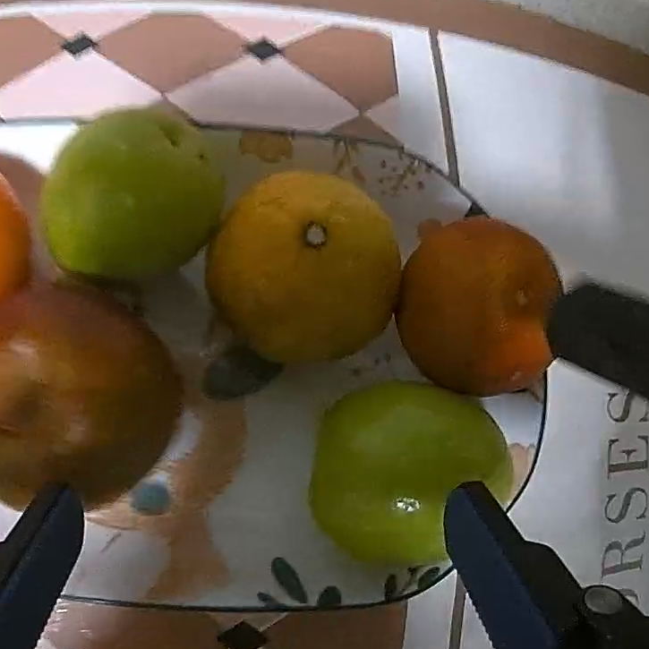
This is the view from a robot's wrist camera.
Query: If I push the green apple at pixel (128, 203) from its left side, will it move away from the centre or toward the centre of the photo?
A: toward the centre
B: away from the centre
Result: A
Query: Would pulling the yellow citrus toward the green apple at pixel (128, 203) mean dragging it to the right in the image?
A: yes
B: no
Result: B
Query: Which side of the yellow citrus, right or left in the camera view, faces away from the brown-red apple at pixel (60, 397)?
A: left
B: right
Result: B
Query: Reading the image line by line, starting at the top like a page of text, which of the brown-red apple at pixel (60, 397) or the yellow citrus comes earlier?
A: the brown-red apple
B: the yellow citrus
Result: B
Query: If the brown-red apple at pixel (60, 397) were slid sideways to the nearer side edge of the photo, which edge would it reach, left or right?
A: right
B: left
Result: B
